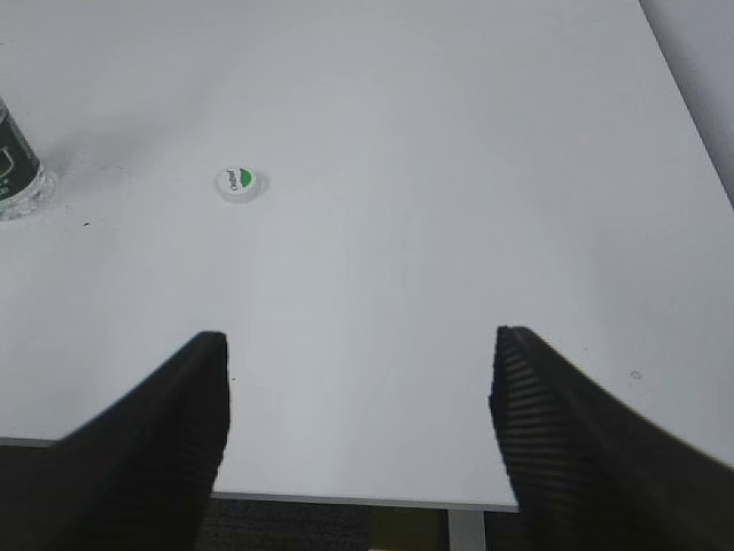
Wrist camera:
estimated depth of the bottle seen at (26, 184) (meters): 0.417
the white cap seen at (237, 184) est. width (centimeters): 3.3
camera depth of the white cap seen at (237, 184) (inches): 17.5
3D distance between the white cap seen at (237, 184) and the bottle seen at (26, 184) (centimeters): 15.0
